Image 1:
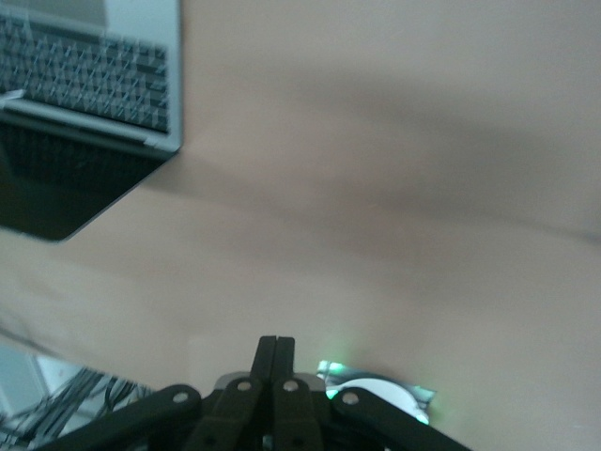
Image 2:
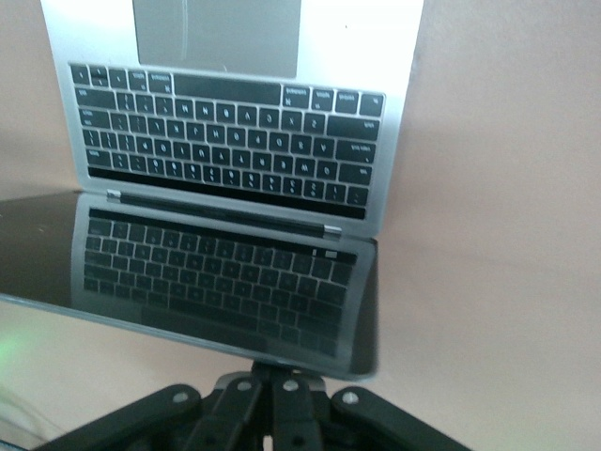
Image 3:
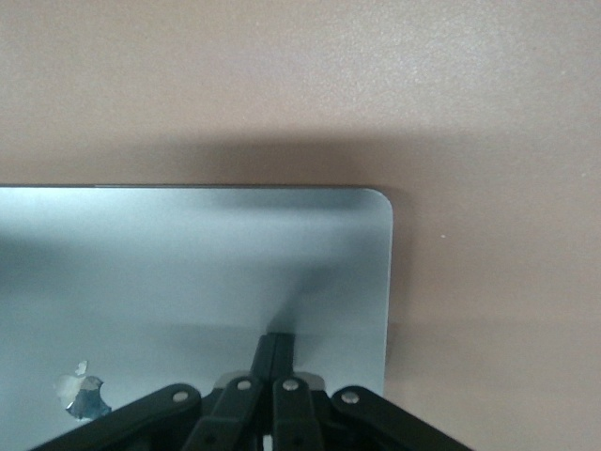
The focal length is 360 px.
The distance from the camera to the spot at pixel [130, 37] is 14 centimetres.
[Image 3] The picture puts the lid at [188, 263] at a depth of 16 centimetres.
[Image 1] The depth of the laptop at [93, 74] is 43 centimetres.
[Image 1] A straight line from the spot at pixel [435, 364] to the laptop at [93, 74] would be 63 centimetres long.
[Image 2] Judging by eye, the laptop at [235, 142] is 31 centimetres from the camera.
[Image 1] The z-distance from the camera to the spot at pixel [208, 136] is 45 centimetres.
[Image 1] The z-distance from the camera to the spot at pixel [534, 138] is 38 centimetres.
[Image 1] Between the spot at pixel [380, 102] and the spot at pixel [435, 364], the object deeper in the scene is the spot at pixel [435, 364].
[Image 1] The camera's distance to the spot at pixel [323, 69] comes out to 39 centimetres.
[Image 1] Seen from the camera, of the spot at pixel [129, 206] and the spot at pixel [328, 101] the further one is the spot at pixel [129, 206].
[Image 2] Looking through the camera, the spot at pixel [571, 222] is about 29 centimetres away.
